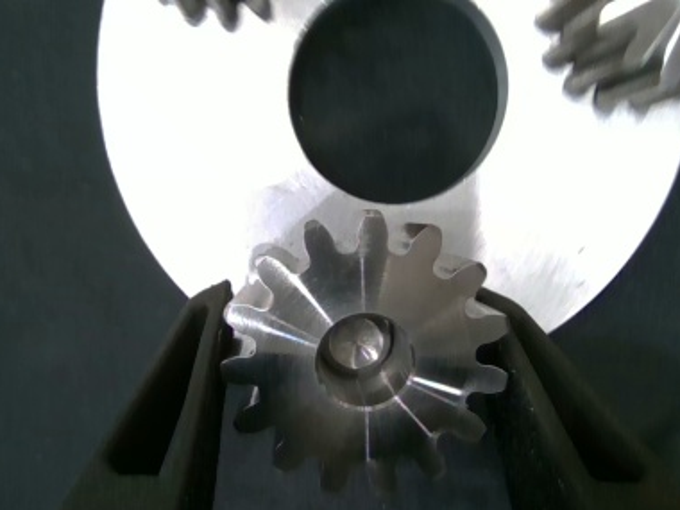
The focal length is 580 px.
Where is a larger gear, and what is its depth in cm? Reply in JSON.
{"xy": [362, 323], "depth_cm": 9.9}
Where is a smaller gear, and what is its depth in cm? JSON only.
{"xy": [648, 51], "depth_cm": 11.5}
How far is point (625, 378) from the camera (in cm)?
15.5
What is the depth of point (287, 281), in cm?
9.6
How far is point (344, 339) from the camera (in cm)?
10.0
